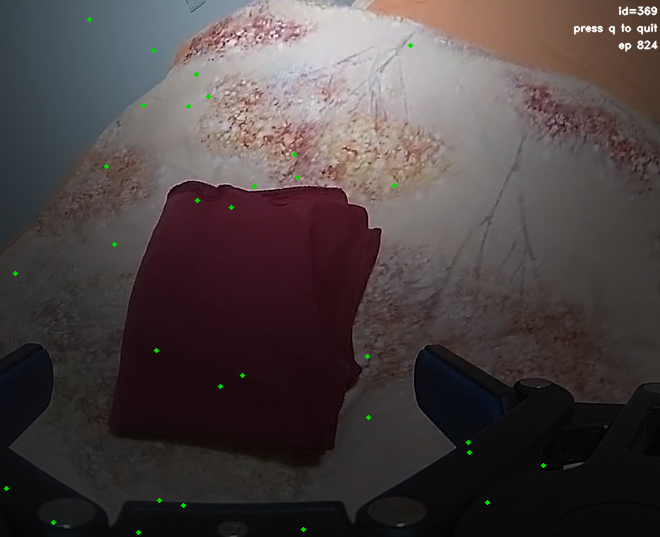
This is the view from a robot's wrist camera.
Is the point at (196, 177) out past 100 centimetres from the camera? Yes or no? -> No
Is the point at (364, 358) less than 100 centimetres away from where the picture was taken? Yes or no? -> Yes
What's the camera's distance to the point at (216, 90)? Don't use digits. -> Sixty-six centimetres
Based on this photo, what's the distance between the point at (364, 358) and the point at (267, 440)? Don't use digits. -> Twelve centimetres
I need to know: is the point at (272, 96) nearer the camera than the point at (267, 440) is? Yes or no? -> No
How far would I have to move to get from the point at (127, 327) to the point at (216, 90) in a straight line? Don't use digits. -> Thirty-three centimetres
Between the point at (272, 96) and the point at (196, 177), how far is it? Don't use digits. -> Fourteen centimetres
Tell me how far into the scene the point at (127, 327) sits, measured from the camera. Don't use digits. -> Forty-eight centimetres
